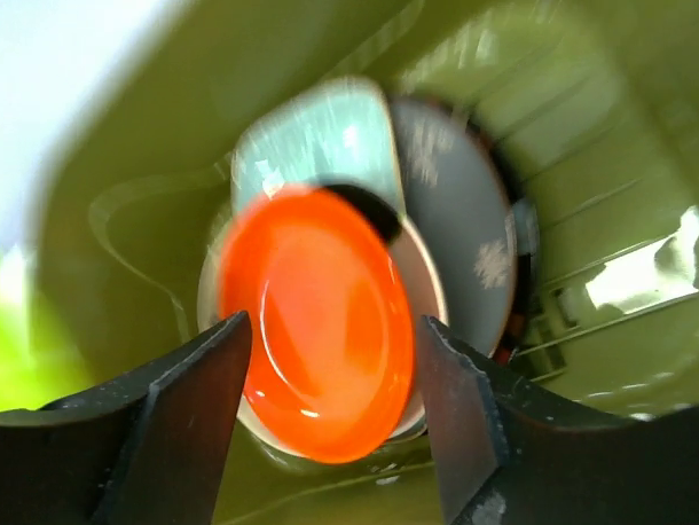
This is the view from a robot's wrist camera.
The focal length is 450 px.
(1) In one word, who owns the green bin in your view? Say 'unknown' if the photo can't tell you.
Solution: Unknown
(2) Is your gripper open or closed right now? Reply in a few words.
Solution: It is open
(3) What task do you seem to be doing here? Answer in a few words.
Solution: Picking dishes from a bin
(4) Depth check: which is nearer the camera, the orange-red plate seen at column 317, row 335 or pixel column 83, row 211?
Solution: The orange-red plate seen at column 317, row 335.
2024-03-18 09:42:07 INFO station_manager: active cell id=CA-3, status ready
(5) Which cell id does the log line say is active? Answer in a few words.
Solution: CA-3
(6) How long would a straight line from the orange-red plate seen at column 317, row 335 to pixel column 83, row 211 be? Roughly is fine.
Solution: 201 millimeters.
